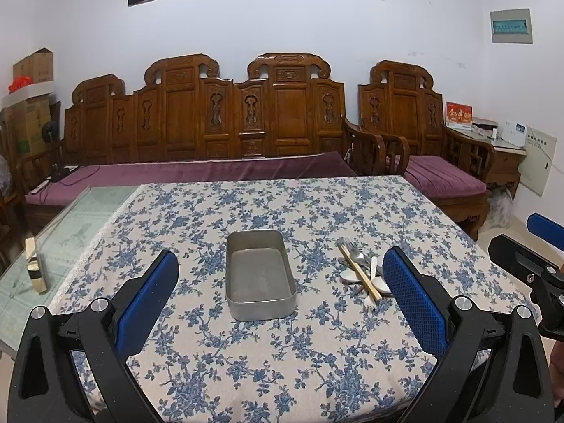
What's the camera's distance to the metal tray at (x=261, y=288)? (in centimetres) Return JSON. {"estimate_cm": 46.6}
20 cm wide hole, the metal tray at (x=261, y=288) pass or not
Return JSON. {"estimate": true}
